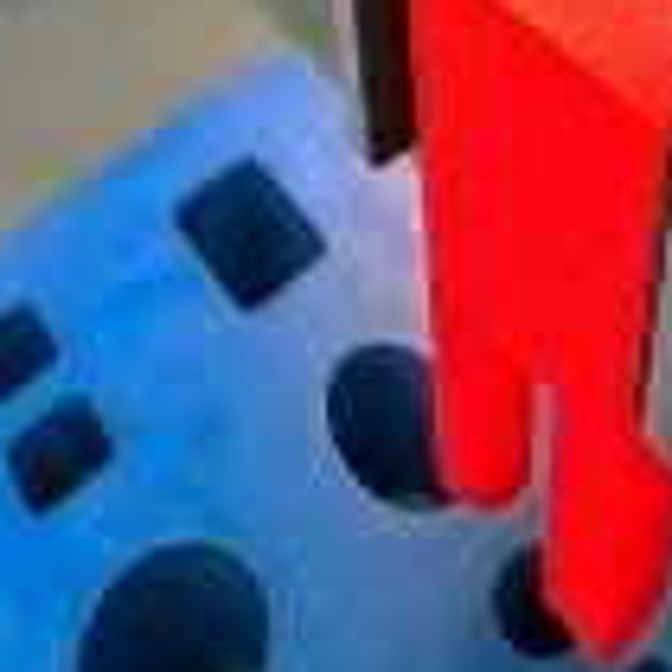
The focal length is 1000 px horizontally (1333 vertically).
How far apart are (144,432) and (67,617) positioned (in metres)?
0.04

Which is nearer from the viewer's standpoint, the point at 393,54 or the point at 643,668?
the point at 393,54

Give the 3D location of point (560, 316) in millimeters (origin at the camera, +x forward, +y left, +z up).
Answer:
(138, -32, 2)

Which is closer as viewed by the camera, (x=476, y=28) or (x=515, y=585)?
(x=476, y=28)

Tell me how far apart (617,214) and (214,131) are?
0.694 ft

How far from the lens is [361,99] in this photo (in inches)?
5.88

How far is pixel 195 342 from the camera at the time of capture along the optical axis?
0.893 ft

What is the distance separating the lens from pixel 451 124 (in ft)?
0.46

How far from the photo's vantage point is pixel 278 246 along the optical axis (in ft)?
1.04

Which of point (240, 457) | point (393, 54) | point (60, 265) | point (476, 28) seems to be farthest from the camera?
point (60, 265)

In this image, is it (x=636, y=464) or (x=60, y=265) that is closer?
(x=636, y=464)

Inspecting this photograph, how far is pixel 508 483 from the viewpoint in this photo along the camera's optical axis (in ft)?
0.64

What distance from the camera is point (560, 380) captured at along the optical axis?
0.15 meters

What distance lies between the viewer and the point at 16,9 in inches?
17.94

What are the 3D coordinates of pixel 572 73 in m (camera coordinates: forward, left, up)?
(0.115, -0.028, 0.023)

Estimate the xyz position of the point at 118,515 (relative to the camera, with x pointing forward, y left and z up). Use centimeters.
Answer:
(24.8, 5.1, -3.3)

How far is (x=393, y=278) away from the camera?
0.27 meters

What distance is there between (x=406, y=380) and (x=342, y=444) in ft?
0.07

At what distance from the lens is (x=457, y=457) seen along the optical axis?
191 mm

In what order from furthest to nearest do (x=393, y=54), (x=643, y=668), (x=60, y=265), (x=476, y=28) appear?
(x=60, y=265), (x=643, y=668), (x=393, y=54), (x=476, y=28)

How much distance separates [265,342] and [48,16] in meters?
0.23

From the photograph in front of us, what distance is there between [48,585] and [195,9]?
0.24m

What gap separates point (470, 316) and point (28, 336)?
0.557 feet
